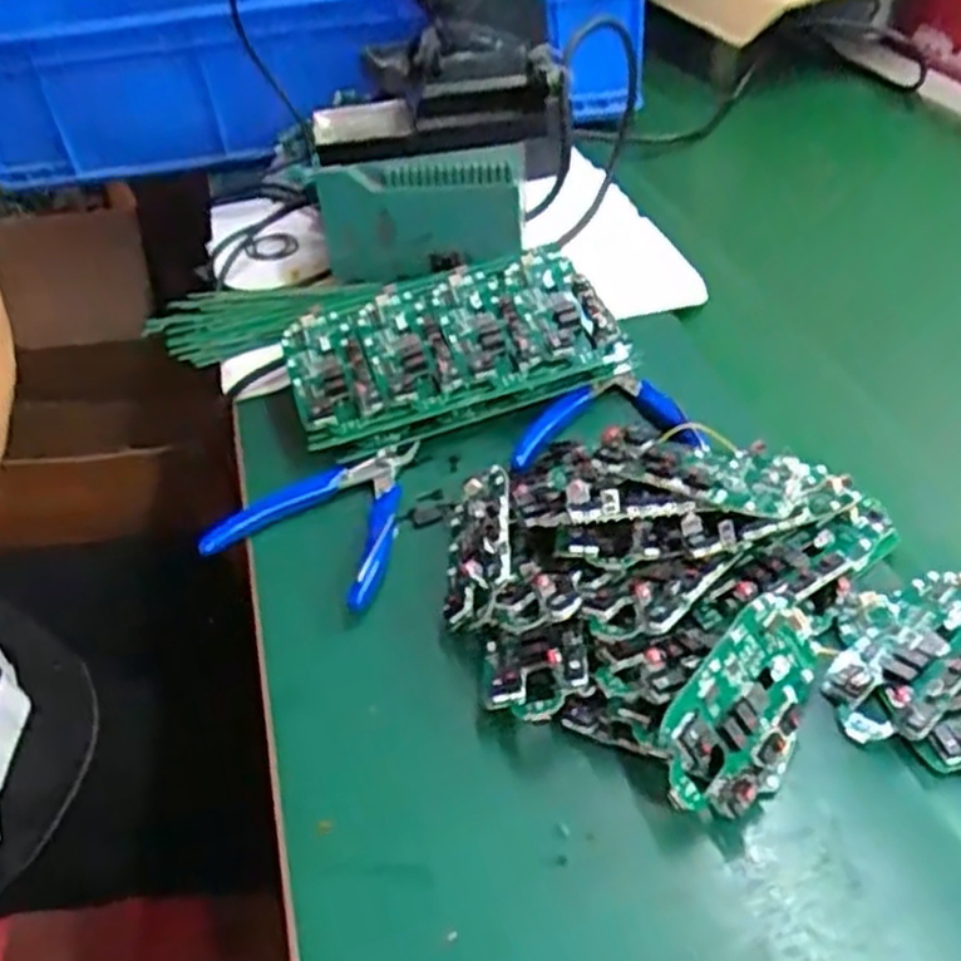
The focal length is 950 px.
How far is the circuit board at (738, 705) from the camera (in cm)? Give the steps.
Edges: (775, 592), (701, 812)
Real span ≈ 9.2 cm
Span in pixels = √((775 - 701)² + (812 - 592)²) = 232 px
Distance = focal length × real span / span in pixels = 950 × 9.2 / 232 = 37.7 cm
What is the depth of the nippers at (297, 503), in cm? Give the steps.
Edges: (200, 537), (371, 603)
Real span ≈ 10.0 cm
Span in pixels = √((371 - 200)² + (603 - 537)²) = 183 px
Distance = focal length × real span / span in pixels = 950 × 10.0 / 183 = 51.9 cm
